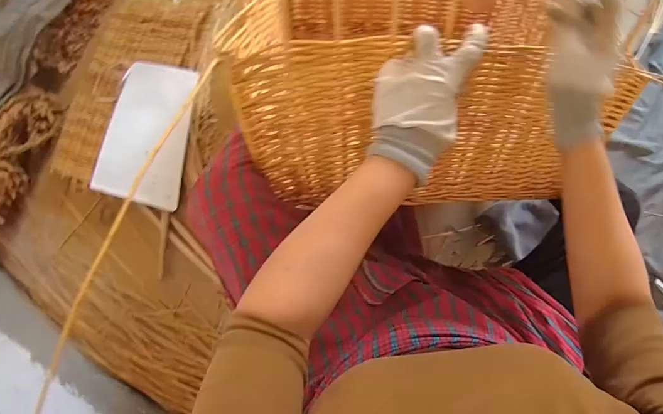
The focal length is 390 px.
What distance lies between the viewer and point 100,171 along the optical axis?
847 mm

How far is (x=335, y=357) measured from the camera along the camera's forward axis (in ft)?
1.614

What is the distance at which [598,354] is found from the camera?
0.274 metres

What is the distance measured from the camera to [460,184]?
0.602 metres

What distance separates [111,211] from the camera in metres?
0.855

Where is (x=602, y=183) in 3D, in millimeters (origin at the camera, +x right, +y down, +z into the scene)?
(254, -26, 301)

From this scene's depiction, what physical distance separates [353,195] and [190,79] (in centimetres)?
71.9

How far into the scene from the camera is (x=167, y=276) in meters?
0.870

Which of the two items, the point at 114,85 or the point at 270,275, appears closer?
the point at 270,275

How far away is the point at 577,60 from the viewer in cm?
27.8

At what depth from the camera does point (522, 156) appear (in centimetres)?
54.3

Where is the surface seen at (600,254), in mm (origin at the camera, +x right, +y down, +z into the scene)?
(255, 44, 303)

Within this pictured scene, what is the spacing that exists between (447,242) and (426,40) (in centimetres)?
61.2

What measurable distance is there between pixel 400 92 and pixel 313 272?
18.9 centimetres

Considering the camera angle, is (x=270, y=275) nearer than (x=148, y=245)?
Yes

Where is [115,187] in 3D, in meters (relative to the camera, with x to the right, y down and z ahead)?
(-0.535, -0.053, 0.839)

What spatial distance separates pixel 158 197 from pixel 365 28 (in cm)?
65.0

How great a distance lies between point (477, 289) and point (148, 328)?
75.7 centimetres

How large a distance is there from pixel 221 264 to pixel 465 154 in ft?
1.226

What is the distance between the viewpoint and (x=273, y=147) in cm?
51.7
